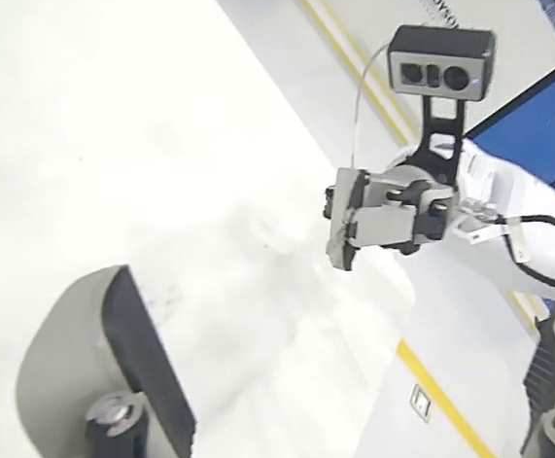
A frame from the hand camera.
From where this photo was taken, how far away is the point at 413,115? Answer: Approx. 3086 millimetres
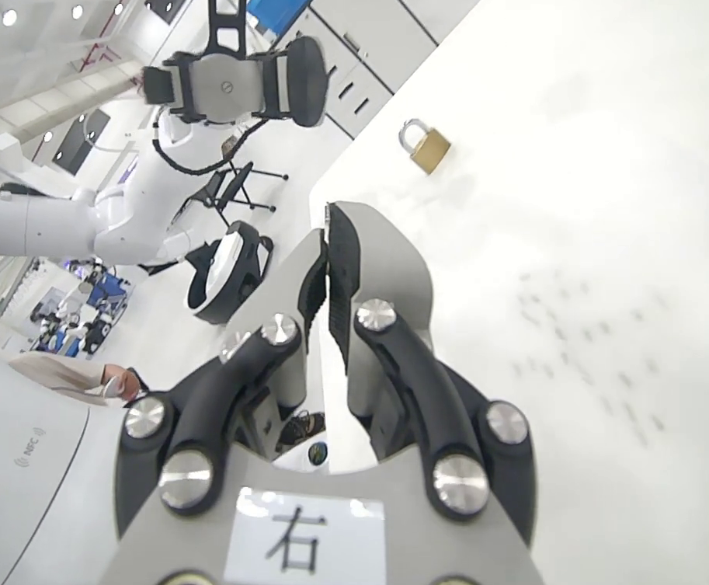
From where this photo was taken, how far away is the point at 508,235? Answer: Approx. 296 millimetres
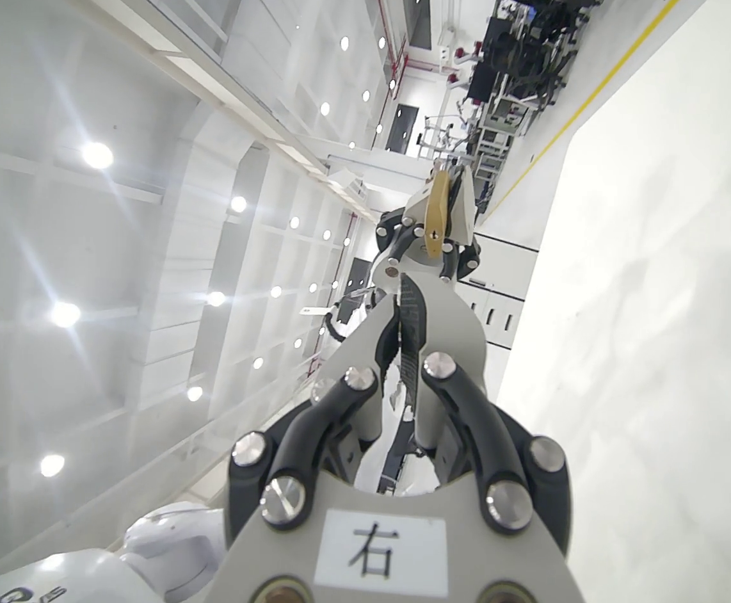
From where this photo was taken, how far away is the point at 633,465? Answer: Approx. 220 millimetres
